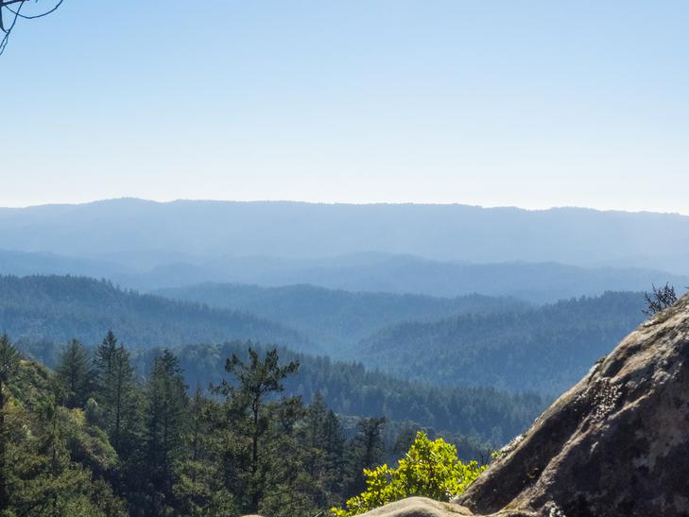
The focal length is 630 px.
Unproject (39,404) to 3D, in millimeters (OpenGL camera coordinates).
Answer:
(-21050, -10046, -41979)

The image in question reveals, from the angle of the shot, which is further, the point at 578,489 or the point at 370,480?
the point at 370,480

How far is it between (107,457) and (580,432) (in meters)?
73.7

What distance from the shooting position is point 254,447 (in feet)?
97.6

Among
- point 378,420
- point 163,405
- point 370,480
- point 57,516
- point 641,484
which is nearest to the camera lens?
point 641,484

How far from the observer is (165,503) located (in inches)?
2712

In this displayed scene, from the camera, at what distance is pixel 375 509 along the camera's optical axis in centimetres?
369

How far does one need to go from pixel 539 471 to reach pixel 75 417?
75.1 metres

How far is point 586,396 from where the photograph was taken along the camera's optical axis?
12.9 ft

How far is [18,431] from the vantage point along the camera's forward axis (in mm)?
30586

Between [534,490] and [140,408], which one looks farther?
[140,408]

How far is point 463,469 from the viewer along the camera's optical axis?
16579mm

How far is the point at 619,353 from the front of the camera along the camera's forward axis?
4.02m

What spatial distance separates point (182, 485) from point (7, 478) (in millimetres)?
9088

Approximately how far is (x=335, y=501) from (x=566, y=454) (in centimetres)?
7465

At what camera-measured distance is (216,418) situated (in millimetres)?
30033

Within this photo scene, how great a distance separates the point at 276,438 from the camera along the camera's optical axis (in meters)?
30.6

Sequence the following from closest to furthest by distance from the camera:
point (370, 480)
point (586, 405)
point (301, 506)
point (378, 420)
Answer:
point (586, 405) → point (370, 480) → point (301, 506) → point (378, 420)

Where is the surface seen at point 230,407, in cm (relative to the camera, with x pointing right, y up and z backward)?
(-542, -706, -2910)

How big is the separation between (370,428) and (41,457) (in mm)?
38581

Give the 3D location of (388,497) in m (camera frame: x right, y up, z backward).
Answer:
(1.04, -5.72, -14.84)

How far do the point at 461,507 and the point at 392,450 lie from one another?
51.8 m
